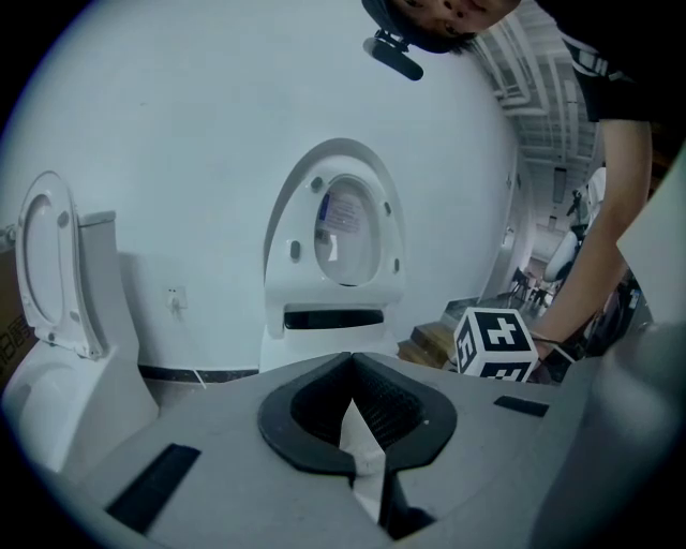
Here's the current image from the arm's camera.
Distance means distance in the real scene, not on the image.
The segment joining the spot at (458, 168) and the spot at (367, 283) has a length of 89.8 cm.
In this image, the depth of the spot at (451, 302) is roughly 111.1 cm.
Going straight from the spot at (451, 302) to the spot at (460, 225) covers 59.3 cm.
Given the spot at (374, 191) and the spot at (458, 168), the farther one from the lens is the spot at (458, 168).
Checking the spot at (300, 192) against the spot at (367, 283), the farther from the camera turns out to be the spot at (367, 283).
